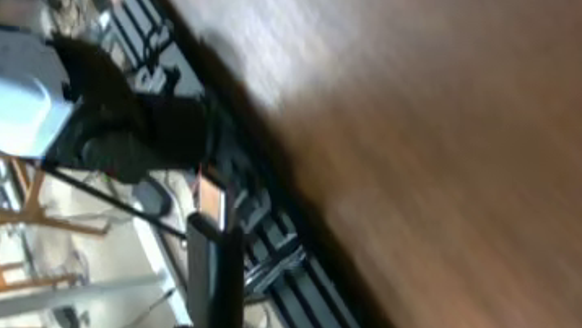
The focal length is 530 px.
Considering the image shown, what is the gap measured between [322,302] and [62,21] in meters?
2.492

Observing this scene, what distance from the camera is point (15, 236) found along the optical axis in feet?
9.118

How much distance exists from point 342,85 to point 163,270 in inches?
62.86

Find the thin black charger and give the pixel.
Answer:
(114,202)

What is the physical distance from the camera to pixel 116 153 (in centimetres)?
34.3

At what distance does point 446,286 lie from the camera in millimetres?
327

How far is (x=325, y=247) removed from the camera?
38.4 cm

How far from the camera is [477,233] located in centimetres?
31.5

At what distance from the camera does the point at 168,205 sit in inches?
71.69

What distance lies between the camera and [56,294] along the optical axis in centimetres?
160.2

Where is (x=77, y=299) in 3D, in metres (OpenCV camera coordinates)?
(-0.698, 0.445, 1.650)

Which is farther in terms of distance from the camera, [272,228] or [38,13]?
[38,13]

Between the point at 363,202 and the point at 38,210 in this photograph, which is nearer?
the point at 363,202

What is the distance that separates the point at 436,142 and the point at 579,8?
3.87 inches

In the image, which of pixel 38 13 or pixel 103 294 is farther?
pixel 38 13

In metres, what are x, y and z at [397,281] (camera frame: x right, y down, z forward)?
(0.066, 0.075, 0.348)

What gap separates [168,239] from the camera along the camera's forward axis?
6.140ft

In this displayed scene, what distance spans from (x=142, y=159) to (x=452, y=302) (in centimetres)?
22.0
